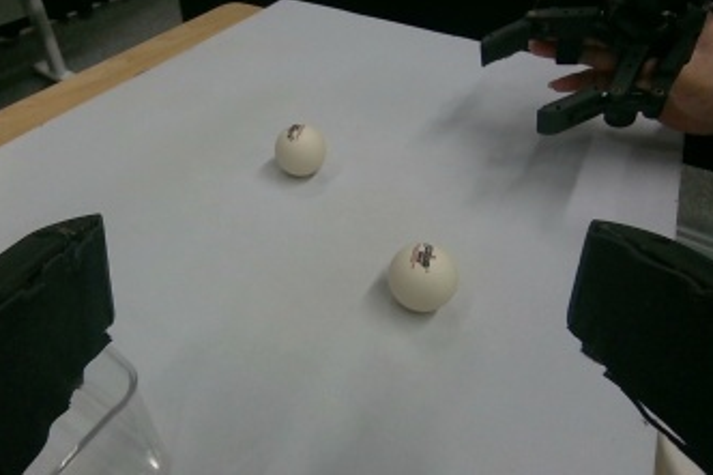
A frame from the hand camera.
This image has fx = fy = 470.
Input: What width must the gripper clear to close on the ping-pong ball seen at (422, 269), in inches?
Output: About 1.5 inches.
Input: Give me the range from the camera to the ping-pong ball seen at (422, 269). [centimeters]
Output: Roughly 25.5 centimeters from the viewpoint.
